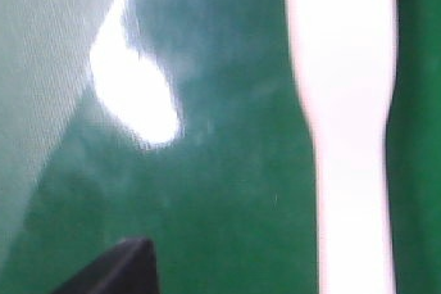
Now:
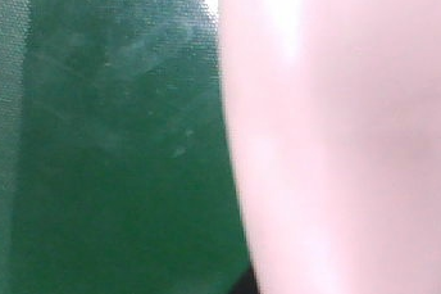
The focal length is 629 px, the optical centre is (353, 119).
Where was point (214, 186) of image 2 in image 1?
[203, 173]
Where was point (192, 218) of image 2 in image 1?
[179, 196]
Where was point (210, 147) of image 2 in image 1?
[208, 141]
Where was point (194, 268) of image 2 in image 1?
[169, 237]
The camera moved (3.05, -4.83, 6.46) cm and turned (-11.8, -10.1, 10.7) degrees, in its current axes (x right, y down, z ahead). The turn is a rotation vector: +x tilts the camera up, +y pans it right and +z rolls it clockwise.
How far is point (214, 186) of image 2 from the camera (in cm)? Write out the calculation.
Same point in image 1: (203, 173)
Lens distortion: small
Corrected for the turn = (203, 173) rotated by (11.8, 10.1, -10.7) degrees = (317, 60)
Shift in y = 60 - 186 = -126 px
Pixels from centre = 60 - 119 = -59 px
Depth = (focal length * move down - pixels from centre * move ahead) / shift = (629 * (-4.83) - (-59) * 6.46) / (-126) = (-3038.07 - (-381.14)) / (-126) = -2656.93 / (-126) = 21.1 cm
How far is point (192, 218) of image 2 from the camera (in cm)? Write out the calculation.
Same point in image 1: (179, 196)
Lens distortion: small
Corrected for the turn = (179, 196) rotated by (11.8, 10.1, -10.7) degrees = (299, 86)
Shift in y = 86 - 218 = -132 px
Pixels from centre = 86 - 119 = -33 px
Depth = (focal length * move down - pixels from centre * move ahead) / shift = (629 * (-4.83) - (-33) * 6.46) / (-132) = (-3038.07 - (-213.18)) / (-132) = -2824.89 / (-132) = 21.4 cm
